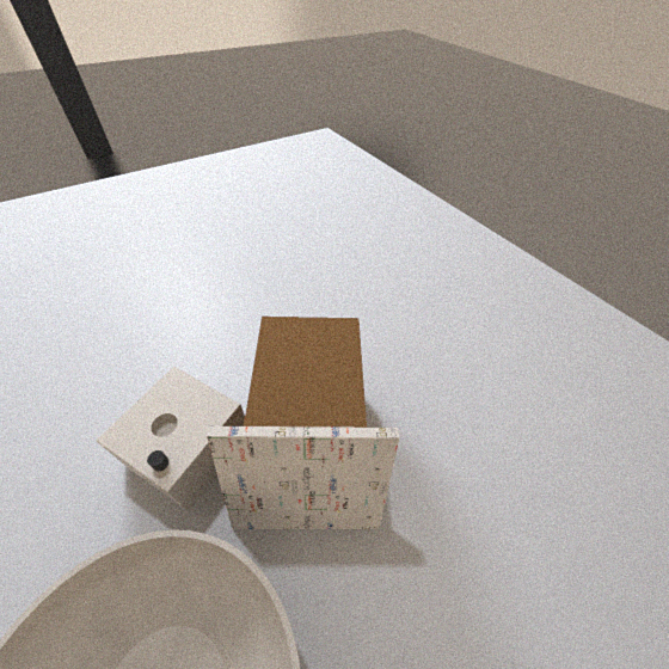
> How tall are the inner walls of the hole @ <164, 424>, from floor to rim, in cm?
0.9
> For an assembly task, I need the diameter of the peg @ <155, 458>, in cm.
1.1
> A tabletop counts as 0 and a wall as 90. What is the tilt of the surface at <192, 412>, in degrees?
0
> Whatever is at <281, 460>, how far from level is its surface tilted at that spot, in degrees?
75
